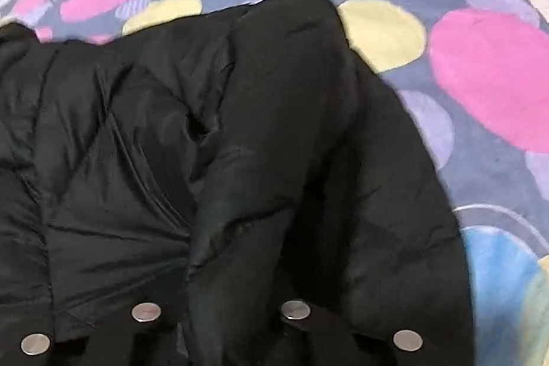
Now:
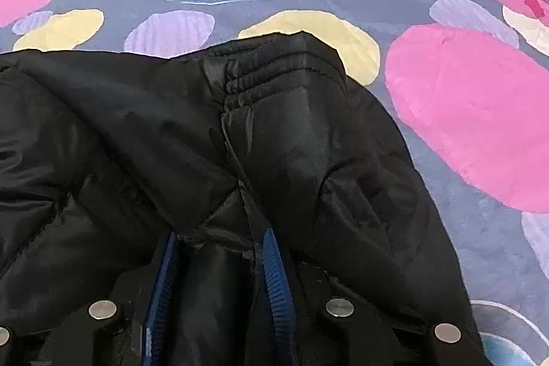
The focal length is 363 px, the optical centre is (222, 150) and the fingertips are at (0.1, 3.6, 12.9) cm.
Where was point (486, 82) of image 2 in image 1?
[506, 55]
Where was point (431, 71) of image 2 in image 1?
[463, 48]
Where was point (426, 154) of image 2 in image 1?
[455, 108]
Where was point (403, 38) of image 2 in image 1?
[443, 21]
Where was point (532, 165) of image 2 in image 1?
[537, 118]
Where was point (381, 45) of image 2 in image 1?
[426, 27]
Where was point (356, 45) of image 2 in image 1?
[406, 28]
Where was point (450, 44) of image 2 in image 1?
[479, 25]
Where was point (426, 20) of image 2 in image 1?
[462, 5]
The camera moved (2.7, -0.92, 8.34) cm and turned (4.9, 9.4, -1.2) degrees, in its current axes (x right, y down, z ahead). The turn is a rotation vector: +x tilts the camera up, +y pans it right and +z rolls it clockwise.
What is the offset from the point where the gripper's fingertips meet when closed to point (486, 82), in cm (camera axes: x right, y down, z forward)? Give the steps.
In image 1: (506, 55)
Lens distortion: too large to triangulate
Estimated depth: about 19.5 cm
Right of the camera: about 17.9 cm
Down from the camera: about -4.7 cm
Offset = (right, down, depth) - fingertips = (17.9, -4.7, 19.5) - (0.1, 3.6, 12.9) = (17.8, -8.3, 6.6) cm
If I closed now, would that point be between the fingertips? no
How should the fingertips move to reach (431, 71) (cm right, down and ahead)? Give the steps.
In image 1: (463, 48)
Lens distortion: too large to triangulate
Estimated depth: about 20.7 cm
Right of the camera: about 13.8 cm
Down from the camera: about -5.2 cm
Offset = (right, down, depth) - fingertips = (13.8, -5.2, 20.7) - (0.1, 3.6, 12.9) = (13.7, -8.8, 7.8) cm
If I closed now, would that point be between the fingertips? no
